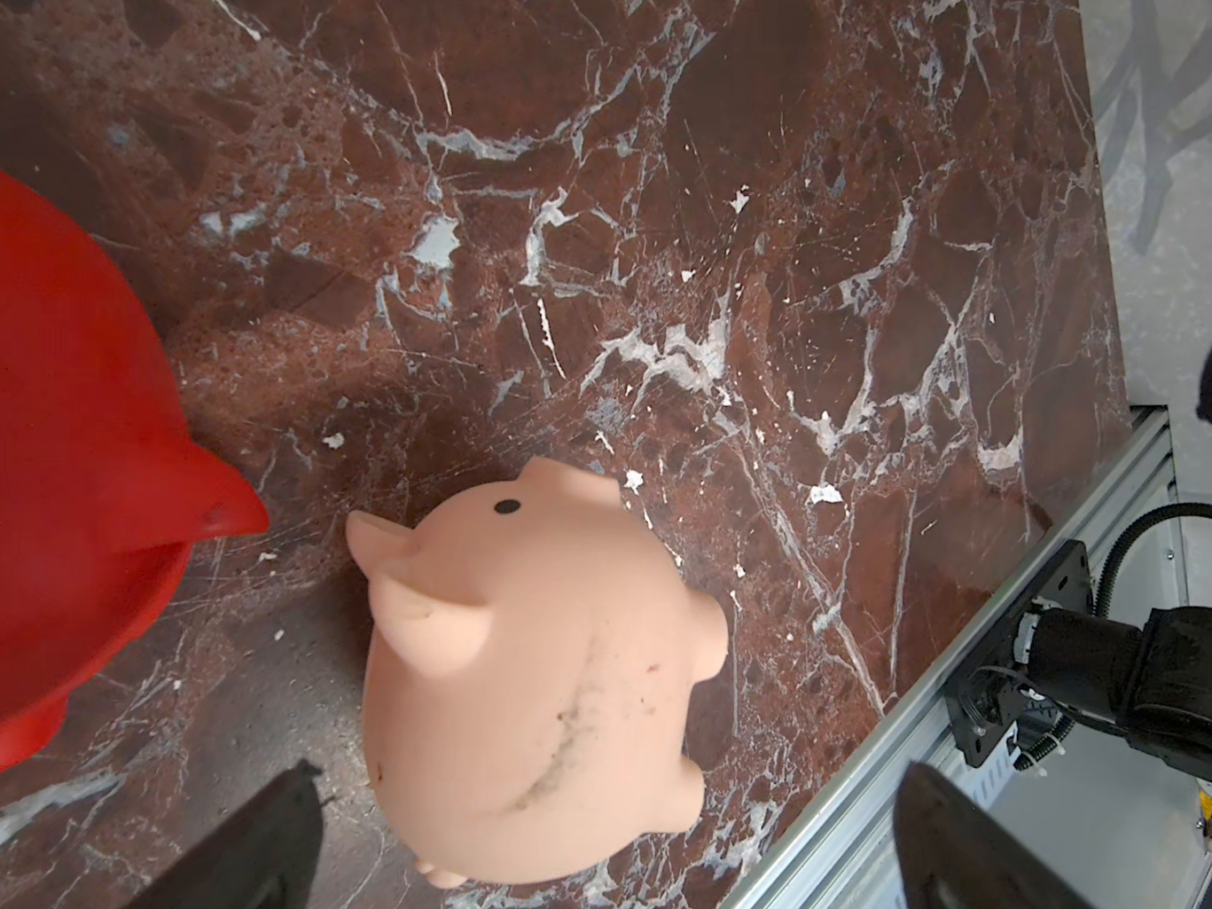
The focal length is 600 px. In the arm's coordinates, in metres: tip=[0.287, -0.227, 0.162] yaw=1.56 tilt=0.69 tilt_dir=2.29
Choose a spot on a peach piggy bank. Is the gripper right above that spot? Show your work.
Peach piggy bank: pixel (545, 642)
Spot straight below the gripper: (476, 675)
Error right in the picture ≈ 0.016 m
Error up in the picture ≈ 0.006 m
Picture right, in the arm's axes = (cos(yaw), sin(yaw)) = (cos(1.56), sin(1.56)) = (0.011, 1.000)
Picture up, in the arm's axes = (-sin(yaw), cos(yaw)) = (-1.000, 0.011)
Move = error right × picture right + error up × picture up = 0.016 × (0.011, 1.000) + 0.006 × (-1.000, 0.011) = (-0.006, 0.016) m
Goal = tip + move = (0.287, -0.227) + (-0.006, 0.016) = (0.281, -0.211) m
Distance to move = √((-0.006)² + 0.016²) = 0.017 m
Lined up (within 0.02 m)? 0.017 < 0.02, so yes
